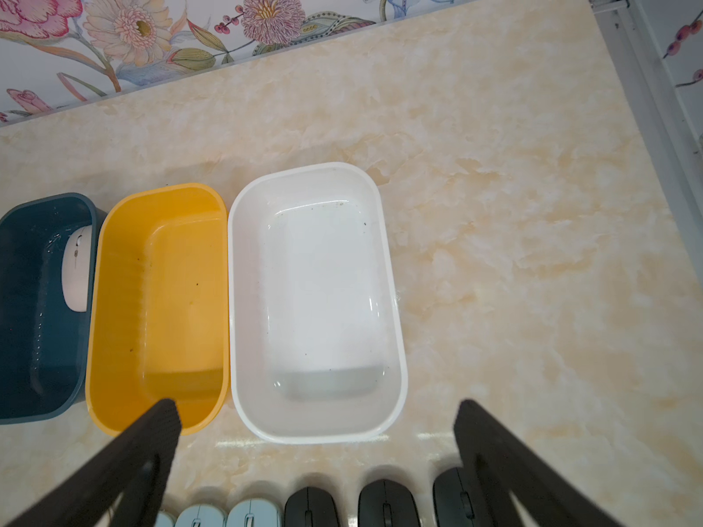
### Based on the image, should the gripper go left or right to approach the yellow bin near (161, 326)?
left

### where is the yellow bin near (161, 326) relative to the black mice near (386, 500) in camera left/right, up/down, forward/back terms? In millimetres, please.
left 263, up 128 and forward 100

